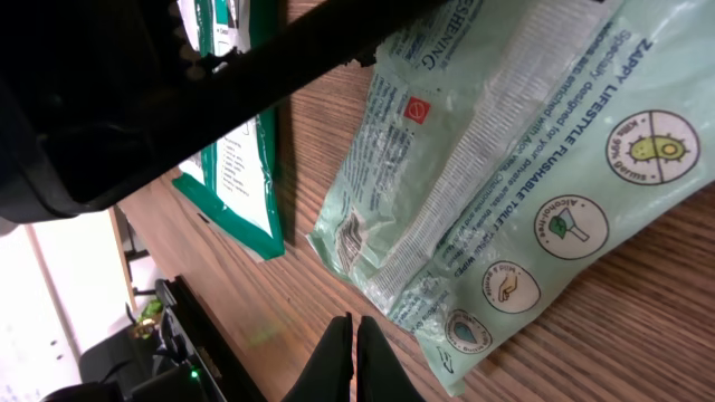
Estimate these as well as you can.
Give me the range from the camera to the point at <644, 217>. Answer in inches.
I'd estimate 2.5 in.

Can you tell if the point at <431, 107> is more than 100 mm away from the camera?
No.

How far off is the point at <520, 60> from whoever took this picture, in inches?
The point at <520, 60> sits about 2.7 in away.

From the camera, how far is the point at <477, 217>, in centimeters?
8.4 cm or so.

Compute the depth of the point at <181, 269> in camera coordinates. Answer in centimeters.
Estimated at 43.3 cm.

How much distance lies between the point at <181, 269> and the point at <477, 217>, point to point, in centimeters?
Close to 42.9 cm.

